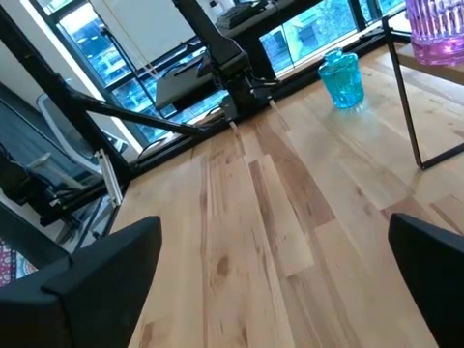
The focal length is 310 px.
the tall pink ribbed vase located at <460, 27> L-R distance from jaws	right 14cm
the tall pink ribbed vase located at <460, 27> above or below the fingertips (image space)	above
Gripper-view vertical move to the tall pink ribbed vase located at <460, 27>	up
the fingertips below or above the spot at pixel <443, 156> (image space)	below
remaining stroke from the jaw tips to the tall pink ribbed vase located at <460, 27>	14cm
